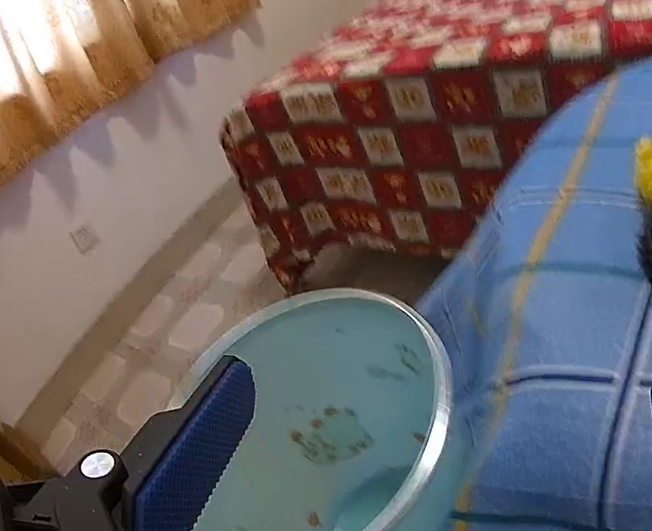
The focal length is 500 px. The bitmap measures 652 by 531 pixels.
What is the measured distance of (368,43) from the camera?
1018 mm

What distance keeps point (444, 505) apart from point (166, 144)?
6.171 feet

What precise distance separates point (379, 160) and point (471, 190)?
0.192 meters

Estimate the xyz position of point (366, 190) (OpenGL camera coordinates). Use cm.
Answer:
(8.4, 16.0, -104.9)

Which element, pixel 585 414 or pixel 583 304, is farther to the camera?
pixel 583 304

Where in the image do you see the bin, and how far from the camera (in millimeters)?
(323,420), 458 millimeters

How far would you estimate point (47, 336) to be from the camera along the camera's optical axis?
60.36 inches

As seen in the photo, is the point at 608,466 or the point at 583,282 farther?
the point at 583,282

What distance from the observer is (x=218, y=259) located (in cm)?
185.8

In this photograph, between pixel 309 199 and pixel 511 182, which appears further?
pixel 309 199

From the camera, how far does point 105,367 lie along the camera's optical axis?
5.358ft

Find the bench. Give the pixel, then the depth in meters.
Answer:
(581, 500), 0.188 meters

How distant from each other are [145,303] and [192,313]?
1.016ft

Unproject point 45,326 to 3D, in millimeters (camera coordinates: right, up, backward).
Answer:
(-992, -223, -1527)

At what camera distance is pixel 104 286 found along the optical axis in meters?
1.715

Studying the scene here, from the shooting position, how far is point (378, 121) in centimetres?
90.1

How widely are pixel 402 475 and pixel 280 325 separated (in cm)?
19.9

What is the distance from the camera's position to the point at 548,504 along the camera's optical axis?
0.666ft

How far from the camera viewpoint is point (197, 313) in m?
1.639
